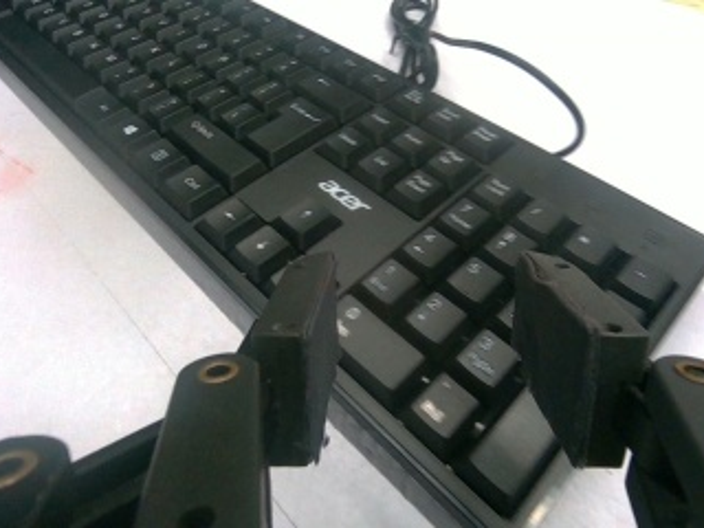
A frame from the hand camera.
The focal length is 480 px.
depth from camera for the surface at (x=447, y=337)
(in meters) Use a full sentence.

In camera coordinates, the surface at (x=447, y=337) has a depth of 0.137 meters.

Ranking the surface at (x=526, y=346) and the surface at (x=333, y=188) by distance from the camera, which comes out farther? Use a full sentence.

Given the surface at (x=526, y=346) and the surface at (x=333, y=188), the farther one from the lens is the surface at (x=333, y=188).

Looking at this photo, would you say the surface at (x=383, y=469) is nearer to the camera than the surface at (x=641, y=368)?

no

How far are the surface at (x=526, y=346) and the surface at (x=641, y=368) from each other in meters? Reply in plain English.

Straight-line distance, the surface at (x=526, y=346) to the surface at (x=641, y=368): 0.026 meters.

Tell me the distance from the viewpoint to the surface at (x=14, y=251). (in meters) Use a full sentence.

From the lens, the surface at (x=14, y=251) is about 0.191 meters away.

the depth at the surface at (x=364, y=152) in meters? Use a full sentence.

The surface at (x=364, y=152) sits 0.192 meters from the camera.

